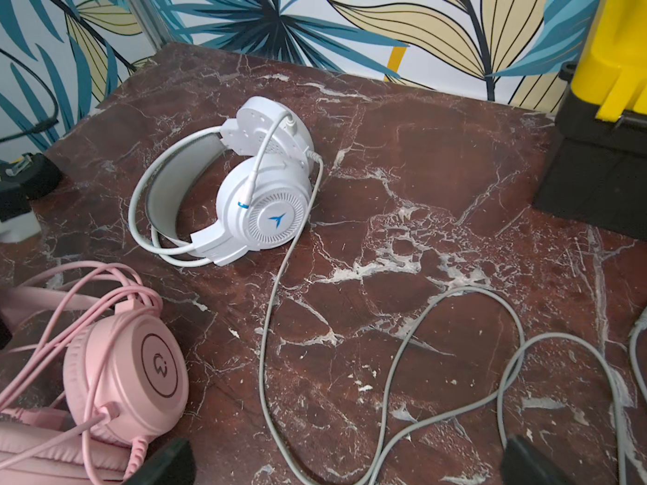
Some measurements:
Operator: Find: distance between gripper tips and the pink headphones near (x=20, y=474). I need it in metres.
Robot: From the end effector fingertips to the pink headphones near (x=20, y=474) it is 0.243 m.
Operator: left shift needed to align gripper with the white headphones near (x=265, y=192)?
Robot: Yep.
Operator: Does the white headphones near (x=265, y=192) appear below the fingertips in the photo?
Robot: Nope.
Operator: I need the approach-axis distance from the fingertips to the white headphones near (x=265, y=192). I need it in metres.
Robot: For the fingertips to be even with the white headphones near (x=265, y=192), the arm must advance 0.226 m.
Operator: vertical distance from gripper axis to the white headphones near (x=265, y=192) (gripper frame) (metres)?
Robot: The TCP, moving up or down in the tool frame to center on the white headphones near (x=265, y=192), needs to go 0.019 m up.
